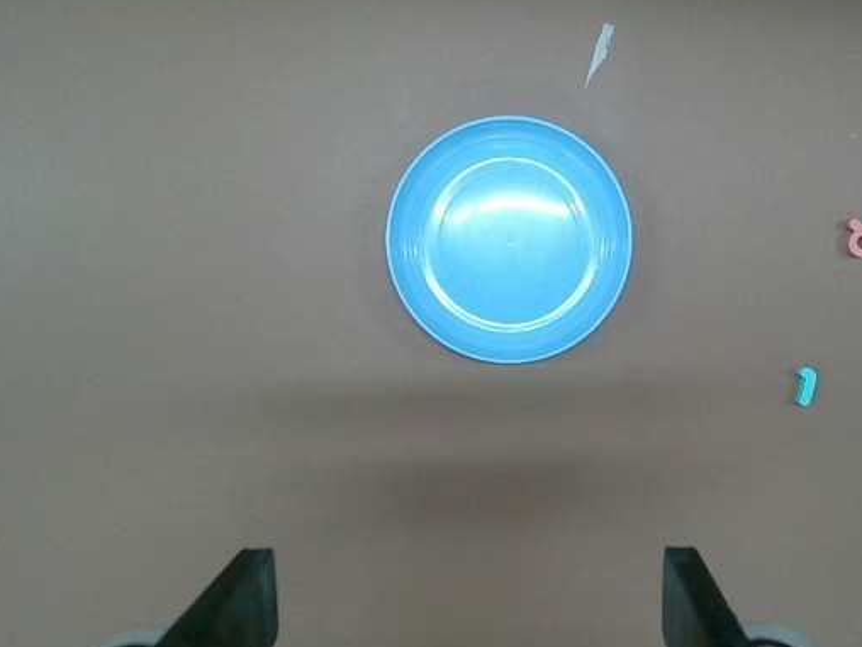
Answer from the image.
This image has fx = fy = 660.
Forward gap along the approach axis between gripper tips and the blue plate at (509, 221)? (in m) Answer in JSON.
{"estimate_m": 0.392}
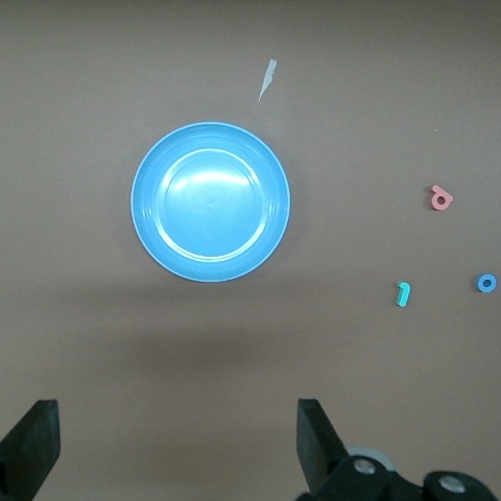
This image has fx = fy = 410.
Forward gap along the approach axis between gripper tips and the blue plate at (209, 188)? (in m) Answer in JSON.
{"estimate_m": 0.366}
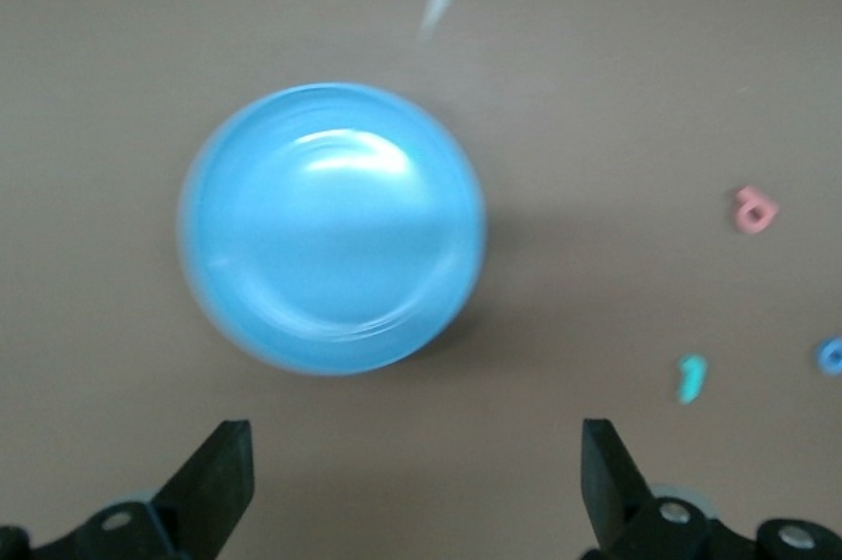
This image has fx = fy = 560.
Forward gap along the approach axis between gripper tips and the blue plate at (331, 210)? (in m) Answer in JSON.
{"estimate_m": 0.235}
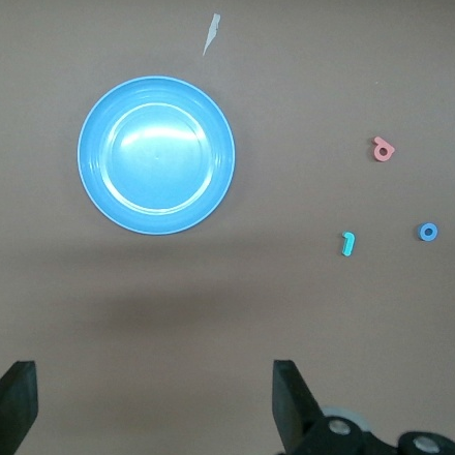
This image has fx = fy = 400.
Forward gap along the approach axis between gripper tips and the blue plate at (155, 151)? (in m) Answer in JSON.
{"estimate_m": 0.369}
